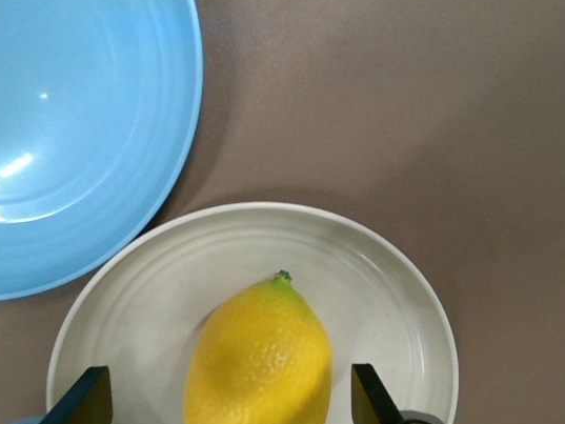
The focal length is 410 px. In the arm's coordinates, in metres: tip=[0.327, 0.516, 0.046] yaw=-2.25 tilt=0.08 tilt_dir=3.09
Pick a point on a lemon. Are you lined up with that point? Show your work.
Lemon: at (259, 380)
Spot straight below the gripper: (232, 370)
Gap right in the image ≈ 0.010 m
Gap up in the image ≈ 0.003 m
Image right, in the arm's axes = (cos(yaw), sin(yaw)) = (cos(-2.25), sin(-2.25)) = (-0.628, -0.778)
Image up, in the arm's axes = (-sin(yaw), cos(yaw)) = (0.778, -0.628)
Move = gap right × image right + gap up × image up = 0.010 × (-0.628, -0.778) + 0.003 × (0.778, -0.628) = (-0.004, -0.010) m
Target = tip + move = (0.327, 0.516) + (-0.004, -0.010) = (0.323, 0.506) m
Distance to move = √((-0.004)² + (-0.010)²) = 0.011 m
Lined up (within 0.02 m)? 0.011 < 0.02, so yes
